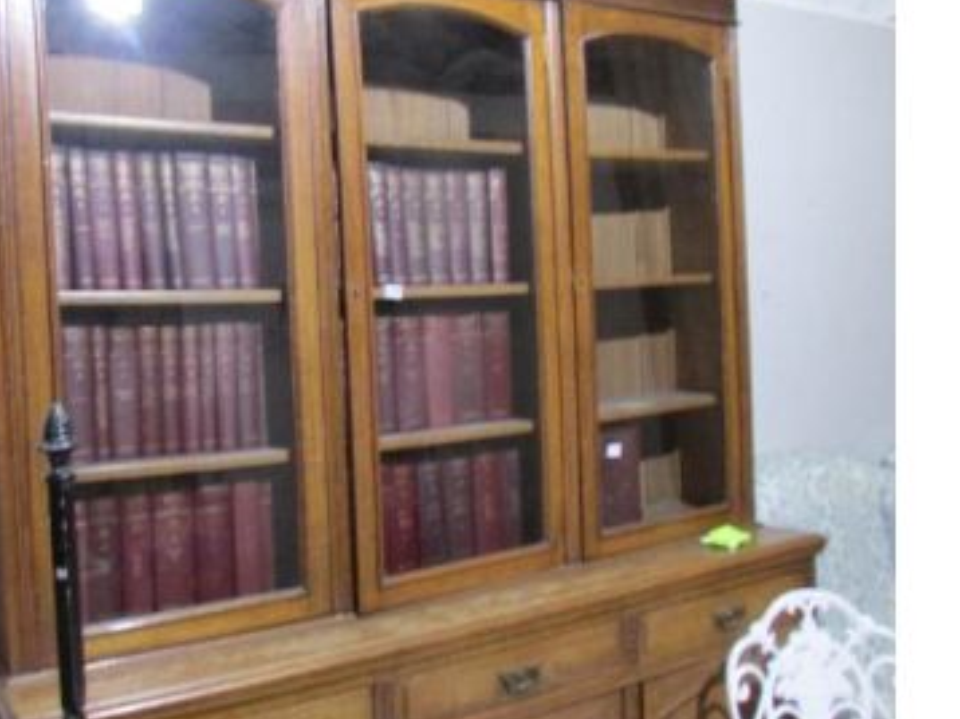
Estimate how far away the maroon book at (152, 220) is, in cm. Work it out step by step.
Edges: (146, 151), (156, 289)
Real span ≈ 21.3 cm
Span in the image = √((156 − 146)² + (289 − 151)²) = 138 px
Focal length ≈ 900 px
Depth = focal length × real span / span in the image = 900 × 21.3 / 138 = 138.9 cm
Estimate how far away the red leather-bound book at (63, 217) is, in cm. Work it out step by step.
Edges: (57, 145), (65, 288)
Real span ≈ 20.7 cm
Span in the image = √((65 − 57)² + (288 − 145)²) = 143 px
Depth = focal length × real span / span in the image = 900 × 20.7 / 143 = 130.3 cm
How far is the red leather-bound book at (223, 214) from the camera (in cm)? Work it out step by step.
Edges: (218, 156), (227, 287)
Real span ≈ 21.0 cm
Span in the image = √((227 − 218)² + (287 − 156)²) = 131 px
Depth = focal length × real span / span in the image = 900 × 21.0 / 131 = 144.3 cm
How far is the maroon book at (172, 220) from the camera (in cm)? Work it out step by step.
Edges: (165, 152), (176, 288)
Real span ≈ 21.3 cm
Span in the image = √((176 − 165)² + (288 − 152)²) = 136 px
Depth = focal length × real span / span in the image = 900 × 21.3 / 136 = 141.0 cm
